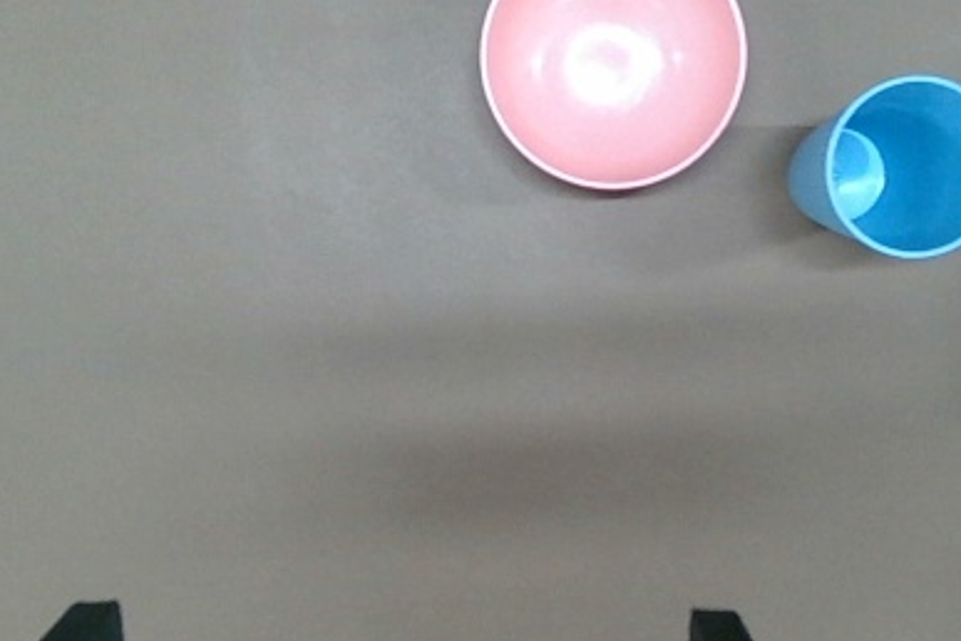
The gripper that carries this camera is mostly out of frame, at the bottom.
Which way is the empty blue cup seen at [905, 167] from the fingertips, left or right, and how far?
=> 241 mm right, roughly.
What's the camera's distance to the empty pink bowl seen at [617, 55]?
=> Looks like 522 mm.
Would the hand remain short of the empty blue cup seen at [905, 167] following a 600 mm forward move along its axis? Write 1 for yes and 0 for no.
=> 0
From the wrist cam's point of view, where is the empty pink bowl seen at [617, 55] relative to the gripper's aim, horizontally and vertically?
=> The move is 90 mm right and 139 mm up.
